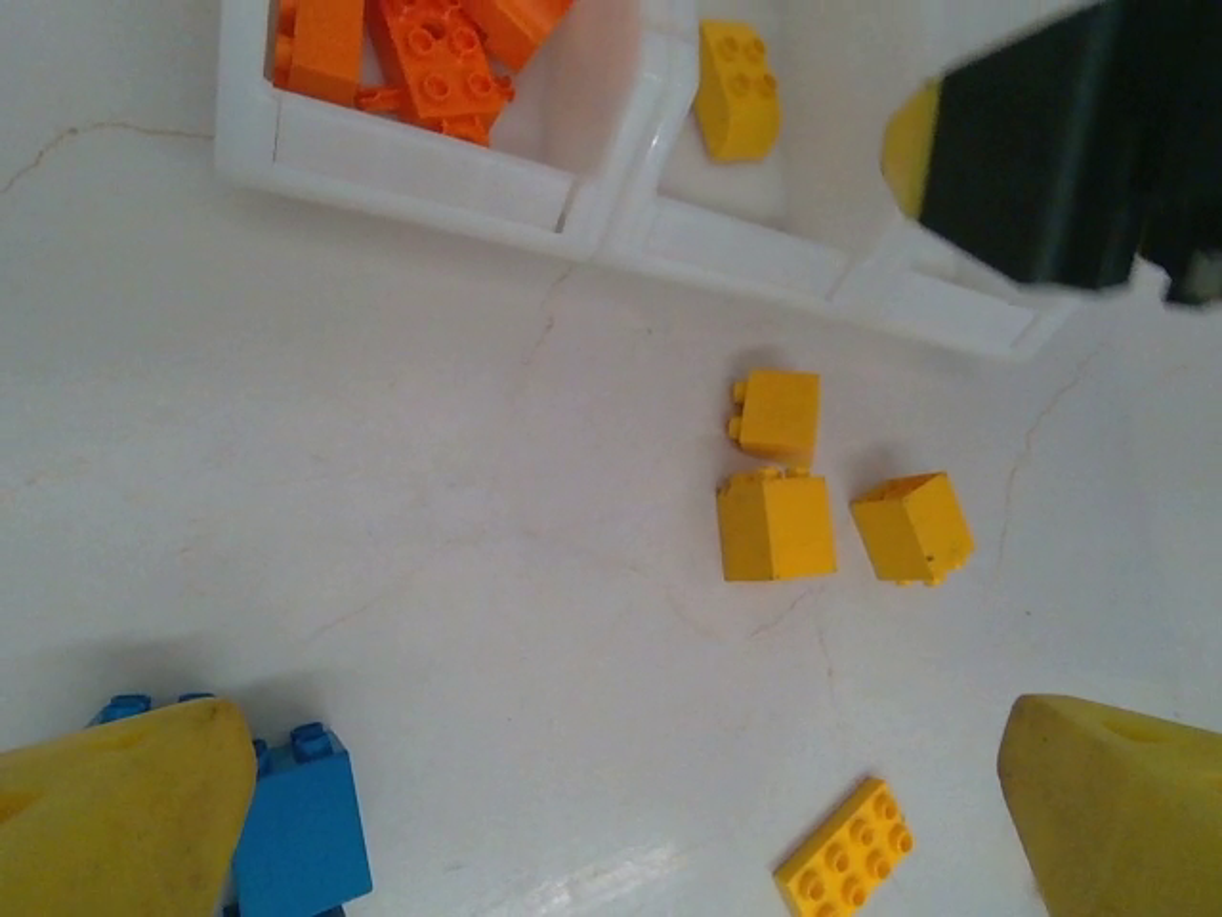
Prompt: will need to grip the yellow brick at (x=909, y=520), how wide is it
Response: 4.3 centimeters.

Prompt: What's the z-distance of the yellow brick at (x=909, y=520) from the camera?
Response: 31.7 centimeters.

